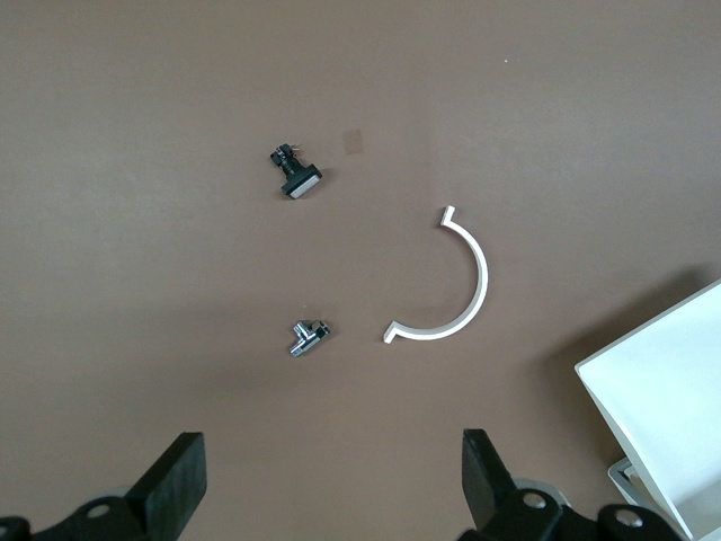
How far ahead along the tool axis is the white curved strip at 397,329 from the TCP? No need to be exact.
Around 40 cm to go.
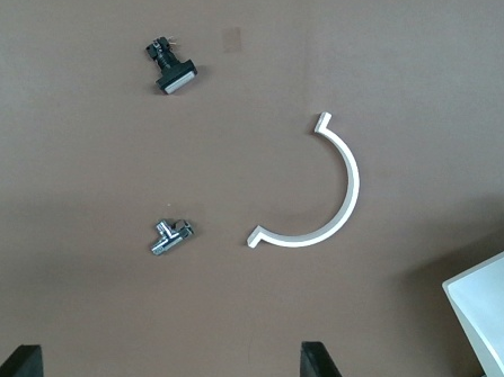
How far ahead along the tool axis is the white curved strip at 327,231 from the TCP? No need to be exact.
Around 39 cm to go.
